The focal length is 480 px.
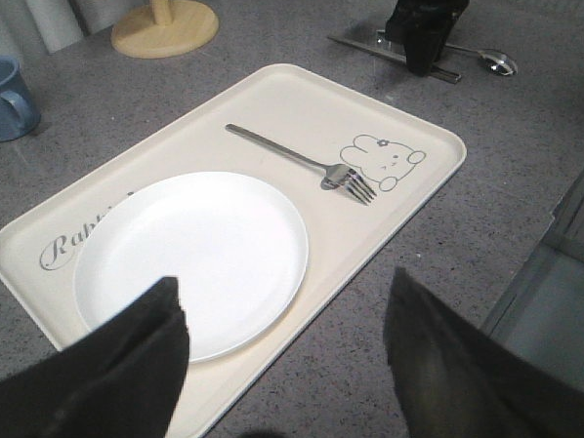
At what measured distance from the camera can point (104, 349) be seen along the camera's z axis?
0.08 m

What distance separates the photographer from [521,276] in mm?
370

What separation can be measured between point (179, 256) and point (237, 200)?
7.5 cm

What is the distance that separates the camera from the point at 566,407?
67 mm

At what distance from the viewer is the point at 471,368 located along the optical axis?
0.258 ft

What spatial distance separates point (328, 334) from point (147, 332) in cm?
26.7

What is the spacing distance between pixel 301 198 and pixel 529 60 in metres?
0.33

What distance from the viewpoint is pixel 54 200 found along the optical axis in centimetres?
45.3

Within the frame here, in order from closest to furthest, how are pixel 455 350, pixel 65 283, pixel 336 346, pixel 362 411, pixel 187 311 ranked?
pixel 455 350 < pixel 362 411 < pixel 336 346 < pixel 187 311 < pixel 65 283

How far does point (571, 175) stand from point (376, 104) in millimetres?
198

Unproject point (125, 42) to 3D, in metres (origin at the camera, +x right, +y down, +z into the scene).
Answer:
(-0.233, -0.247, 0.666)

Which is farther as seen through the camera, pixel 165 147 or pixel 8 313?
pixel 165 147

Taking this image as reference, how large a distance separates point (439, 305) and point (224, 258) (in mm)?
314

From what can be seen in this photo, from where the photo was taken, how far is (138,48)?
2.130 ft

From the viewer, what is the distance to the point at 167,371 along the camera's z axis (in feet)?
0.32

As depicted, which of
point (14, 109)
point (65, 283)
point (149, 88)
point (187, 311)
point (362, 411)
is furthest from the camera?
point (149, 88)

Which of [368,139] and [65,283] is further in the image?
[368,139]

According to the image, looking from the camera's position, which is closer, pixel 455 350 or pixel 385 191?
pixel 455 350

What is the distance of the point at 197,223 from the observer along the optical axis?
0.43m

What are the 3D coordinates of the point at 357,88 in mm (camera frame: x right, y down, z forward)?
(76, -151, 549)

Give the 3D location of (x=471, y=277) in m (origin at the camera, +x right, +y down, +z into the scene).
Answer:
(0.135, 0.044, 0.366)

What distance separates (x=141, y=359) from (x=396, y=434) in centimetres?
25.6

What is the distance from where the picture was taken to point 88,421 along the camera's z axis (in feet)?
0.23
